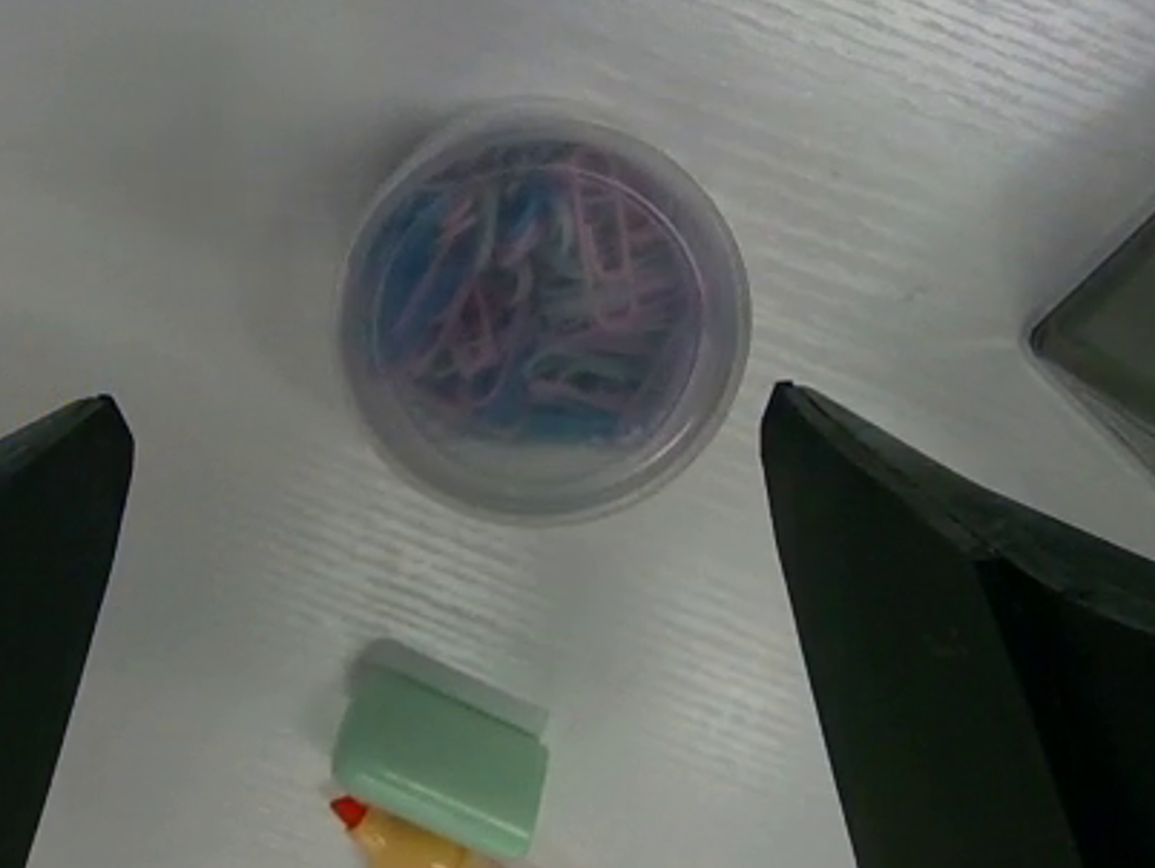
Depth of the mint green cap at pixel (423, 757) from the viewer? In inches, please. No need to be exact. 8
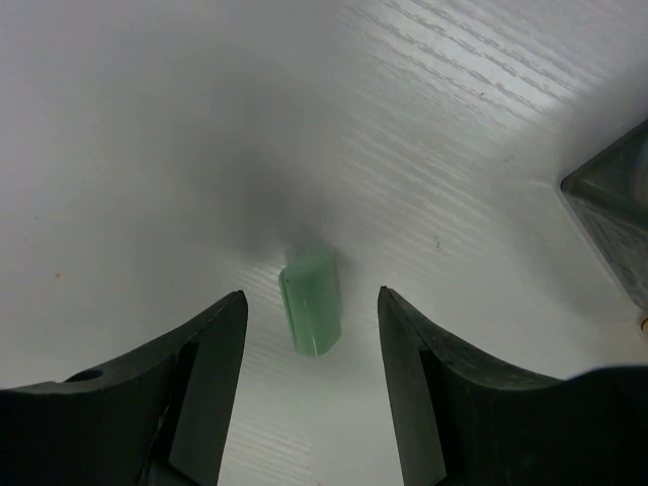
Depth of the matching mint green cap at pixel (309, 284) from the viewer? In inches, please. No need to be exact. 6
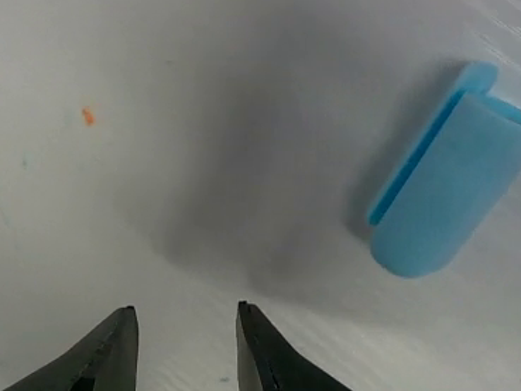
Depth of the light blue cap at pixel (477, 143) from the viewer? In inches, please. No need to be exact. 5
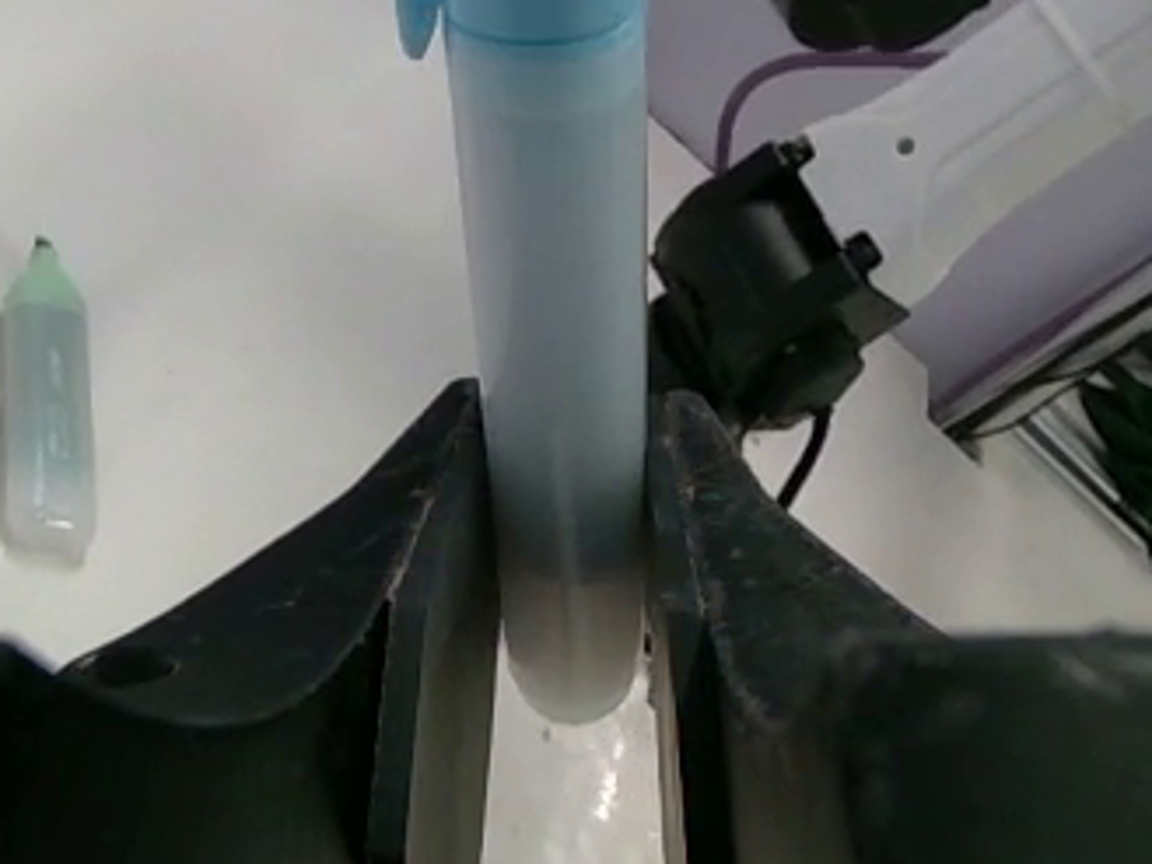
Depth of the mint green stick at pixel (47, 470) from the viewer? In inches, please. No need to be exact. 14
